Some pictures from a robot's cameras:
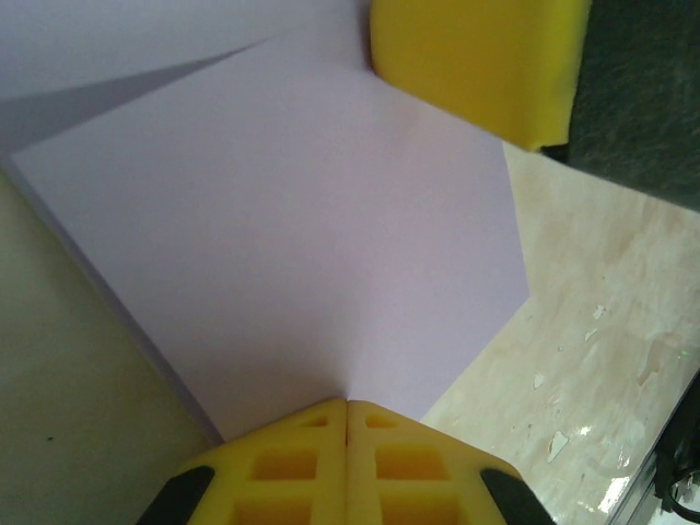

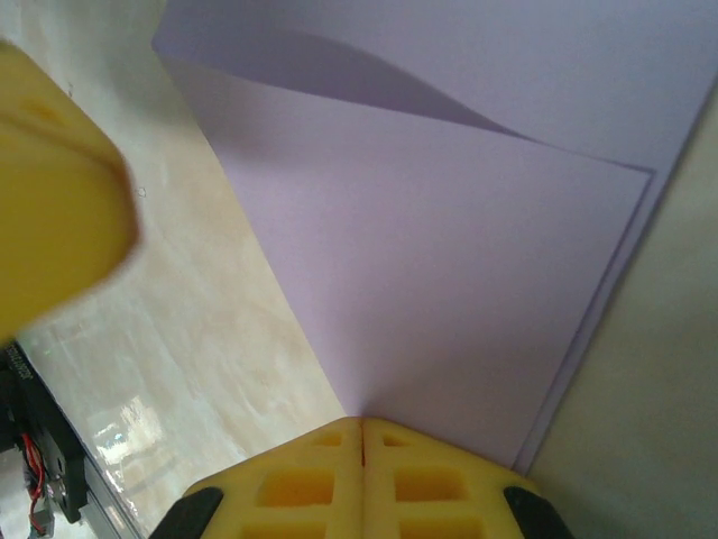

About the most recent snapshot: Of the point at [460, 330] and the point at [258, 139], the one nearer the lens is the point at [460, 330].
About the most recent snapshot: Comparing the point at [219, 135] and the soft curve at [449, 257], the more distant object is the point at [219, 135].
